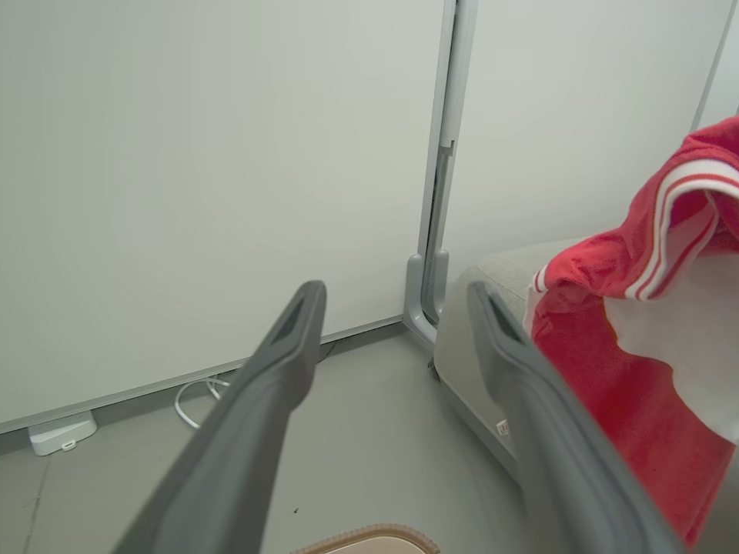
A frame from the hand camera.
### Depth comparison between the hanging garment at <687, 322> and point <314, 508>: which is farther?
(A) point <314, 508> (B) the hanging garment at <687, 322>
(A) point <314, 508>

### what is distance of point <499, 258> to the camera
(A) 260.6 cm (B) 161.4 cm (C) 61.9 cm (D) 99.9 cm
(C) 61.9 cm

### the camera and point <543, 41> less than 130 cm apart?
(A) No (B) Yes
(B) Yes

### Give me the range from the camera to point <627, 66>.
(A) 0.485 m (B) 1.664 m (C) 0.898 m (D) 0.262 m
(C) 0.898 m

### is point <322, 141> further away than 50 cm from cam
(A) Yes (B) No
(A) Yes

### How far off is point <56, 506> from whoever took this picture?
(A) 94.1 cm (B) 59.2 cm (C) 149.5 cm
(B) 59.2 cm

